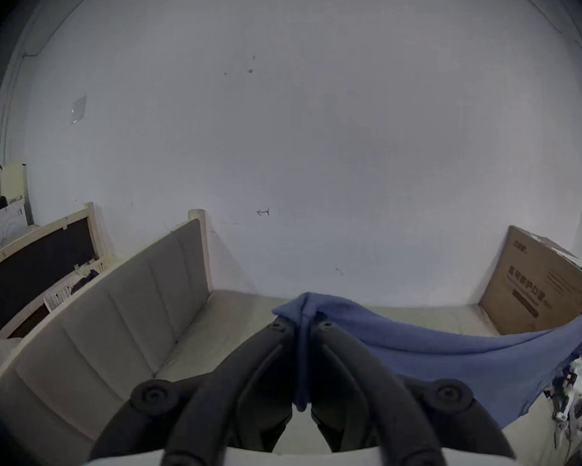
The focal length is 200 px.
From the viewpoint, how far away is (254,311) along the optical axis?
792mm

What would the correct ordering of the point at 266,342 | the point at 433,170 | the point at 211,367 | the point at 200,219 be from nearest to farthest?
the point at 266,342
the point at 211,367
the point at 433,170
the point at 200,219

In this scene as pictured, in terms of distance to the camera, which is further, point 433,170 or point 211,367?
point 433,170

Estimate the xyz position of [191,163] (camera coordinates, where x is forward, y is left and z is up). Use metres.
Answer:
(0.731, 0.404, 0.281)

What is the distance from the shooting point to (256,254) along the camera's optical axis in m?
0.838

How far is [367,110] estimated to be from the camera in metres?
0.587

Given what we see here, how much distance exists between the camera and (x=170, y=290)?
0.568 m

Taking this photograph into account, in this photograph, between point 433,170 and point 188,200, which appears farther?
point 188,200

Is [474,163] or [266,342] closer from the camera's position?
[266,342]

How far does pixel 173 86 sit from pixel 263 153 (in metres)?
0.522

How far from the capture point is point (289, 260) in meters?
0.828

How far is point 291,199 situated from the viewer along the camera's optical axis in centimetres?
73.8

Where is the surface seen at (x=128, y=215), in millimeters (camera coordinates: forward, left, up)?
(864, 871, 90)

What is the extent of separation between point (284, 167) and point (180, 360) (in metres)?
0.757

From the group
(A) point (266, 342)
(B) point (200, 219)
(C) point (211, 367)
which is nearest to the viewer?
(A) point (266, 342)

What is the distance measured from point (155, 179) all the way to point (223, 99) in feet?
1.533

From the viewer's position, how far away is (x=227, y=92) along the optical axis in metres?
0.617

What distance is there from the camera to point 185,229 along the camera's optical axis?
67.2 centimetres

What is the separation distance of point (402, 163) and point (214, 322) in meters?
0.930

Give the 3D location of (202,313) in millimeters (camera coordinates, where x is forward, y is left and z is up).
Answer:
(748, 368, -330)

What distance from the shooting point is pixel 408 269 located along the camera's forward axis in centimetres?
77.6

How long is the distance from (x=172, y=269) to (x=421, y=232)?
0.931 m

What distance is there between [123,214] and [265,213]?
0.826 m
